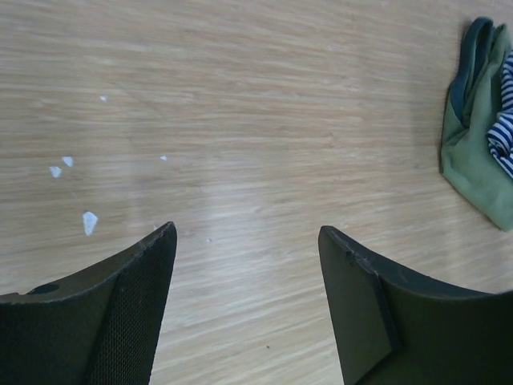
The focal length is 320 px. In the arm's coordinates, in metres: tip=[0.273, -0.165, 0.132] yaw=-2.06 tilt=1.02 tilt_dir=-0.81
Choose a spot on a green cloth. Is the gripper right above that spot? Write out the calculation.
Green cloth: at (470, 168)
Where the gripper would land: (183, 225)
Gap right in the image ≈ 0.363 m
Gap up in the image ≈ 0.070 m
Image right, in the arm's axes = (cos(yaw), sin(yaw)) = (cos(-2.06), sin(-2.06)) = (-0.470, -0.883)
Image up, in the arm's axes = (-sin(yaw), cos(yaw)) = (0.883, -0.470)
Move = gap right × image right + gap up × image up = 0.363 × (-0.470, -0.883) + 0.070 × (0.883, -0.470) = (-0.109, -0.353) m
Goal = tip + move = (0.273, -0.165) + (-0.109, -0.353) = (0.164, -0.518) m
Length of the move = √((-0.109)² + (-0.353)²) = 0.369 m
Lined up (within 0.02 m)? 0.369 ≥ 0.02, so no
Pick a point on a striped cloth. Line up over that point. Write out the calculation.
Striped cloth: at (499, 135)
Where the gripper would land: (183, 225)
Gap right in the image ≈ 0.370 m
Gap up in the image ≈ 0.107 m
Image right, in the arm's axes = (cos(yaw), sin(yaw)) = (cos(-2.06), sin(-2.06)) = (-0.470, -0.883)
Image up, in the arm's axes = (-sin(yaw), cos(yaw)) = (0.883, -0.470)
Move = gap right × image right + gap up × image up = 0.370 × (-0.470, -0.883) + 0.107 × (0.883, -0.470) = (-0.079, -0.377) m
Goal = tip + move = (0.273, -0.165) + (-0.079, -0.377) = (0.194, -0.542) m
Length of the move = √((-0.079)² + (-0.377)²) = 0.385 m
Lined up to begin with (within 0.02 m)? 0.385 ≥ 0.02, so no
